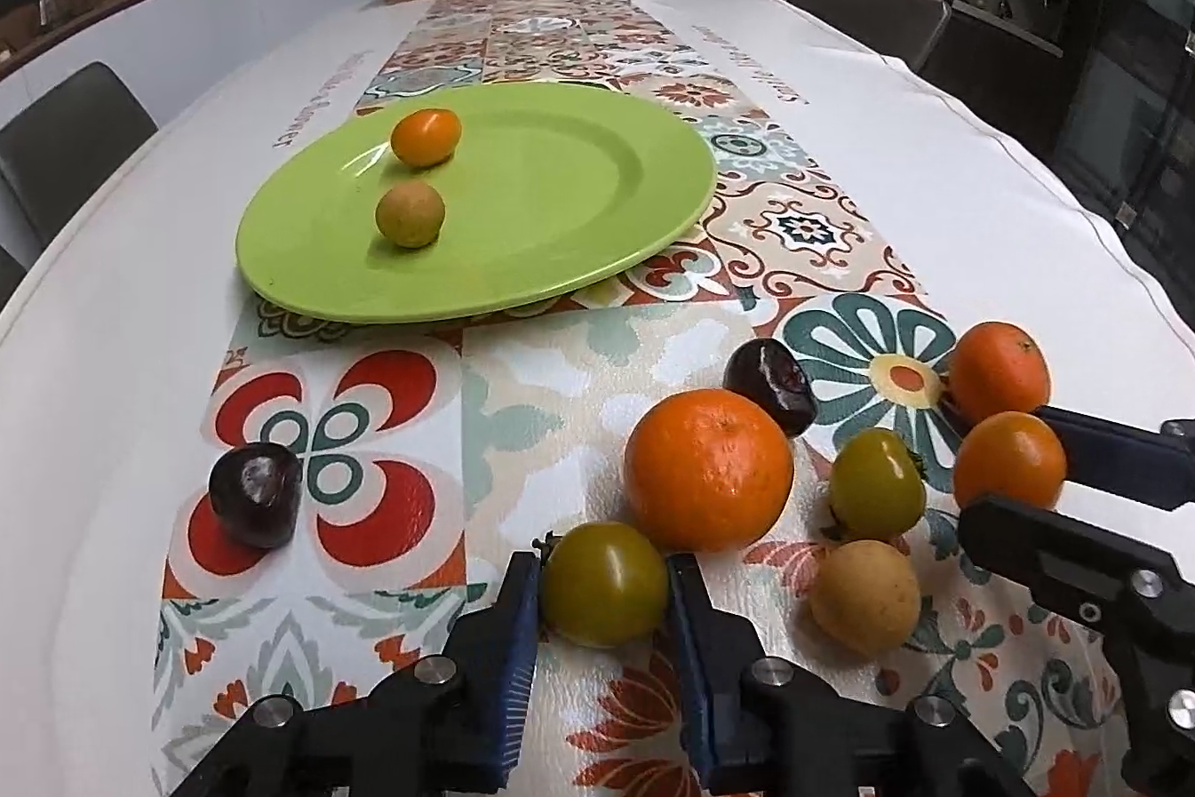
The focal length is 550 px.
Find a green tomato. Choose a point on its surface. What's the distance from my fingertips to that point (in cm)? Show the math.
Where the fingertips would meet: at (601, 572), depth ≈ 13.1 cm
Green tomato: at (605, 583), depth ≈ 10.9 cm
Forward = object depth - fingertip depth = 10.9 - 13.1 = -2.2 cm
Right of the fingertips ≈ 0.1 cm
Down from the fingertips ≈ -0.4 cm
Distance = √(forward² + right² + down²) = √((-2.2)² + 0.1² + (-0.4)²) = 2.2 cm
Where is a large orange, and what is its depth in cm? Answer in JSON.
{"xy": [709, 467], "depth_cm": 11.3}
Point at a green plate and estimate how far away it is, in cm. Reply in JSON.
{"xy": [609, 201], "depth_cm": 21.8}
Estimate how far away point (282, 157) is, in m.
0.285
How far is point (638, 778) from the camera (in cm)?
10.2
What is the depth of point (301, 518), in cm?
13.8
